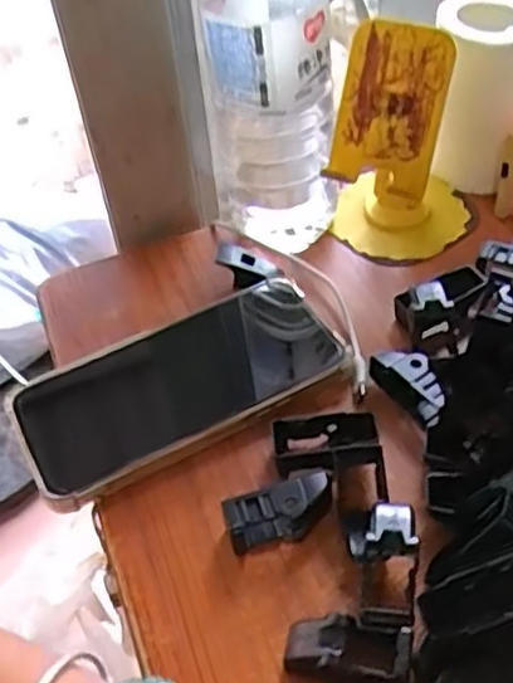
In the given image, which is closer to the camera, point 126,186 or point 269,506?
point 269,506

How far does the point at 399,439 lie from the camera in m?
0.402

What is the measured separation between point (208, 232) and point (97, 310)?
0.310ft

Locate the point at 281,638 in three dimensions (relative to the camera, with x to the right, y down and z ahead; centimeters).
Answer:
(1.0, 12.2, 32.8)

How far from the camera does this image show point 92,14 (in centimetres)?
44.4

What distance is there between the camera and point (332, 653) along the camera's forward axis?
0.307 meters

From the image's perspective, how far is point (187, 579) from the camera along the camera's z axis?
1.145 ft

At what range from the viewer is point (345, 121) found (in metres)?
0.450

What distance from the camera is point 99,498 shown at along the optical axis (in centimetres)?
37.9

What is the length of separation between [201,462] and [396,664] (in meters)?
0.137

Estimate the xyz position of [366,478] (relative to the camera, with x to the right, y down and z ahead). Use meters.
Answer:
(0.052, 0.064, 0.371)

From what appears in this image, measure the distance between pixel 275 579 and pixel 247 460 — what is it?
0.065 m

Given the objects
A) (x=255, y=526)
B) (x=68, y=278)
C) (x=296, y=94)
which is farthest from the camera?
(x=68, y=278)

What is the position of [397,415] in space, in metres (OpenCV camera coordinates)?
(0.074, 0.038, 0.410)

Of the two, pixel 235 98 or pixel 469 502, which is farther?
pixel 235 98

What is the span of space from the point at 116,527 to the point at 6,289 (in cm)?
86.0

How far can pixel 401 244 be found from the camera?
508mm

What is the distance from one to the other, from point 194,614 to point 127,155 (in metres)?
0.273

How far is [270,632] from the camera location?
0.329m

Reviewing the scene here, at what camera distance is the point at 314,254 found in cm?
49.8

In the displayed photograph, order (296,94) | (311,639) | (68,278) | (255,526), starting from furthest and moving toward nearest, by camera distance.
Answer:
(68,278)
(296,94)
(255,526)
(311,639)

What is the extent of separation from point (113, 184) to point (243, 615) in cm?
28.7

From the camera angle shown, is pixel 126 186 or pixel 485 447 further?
pixel 126 186
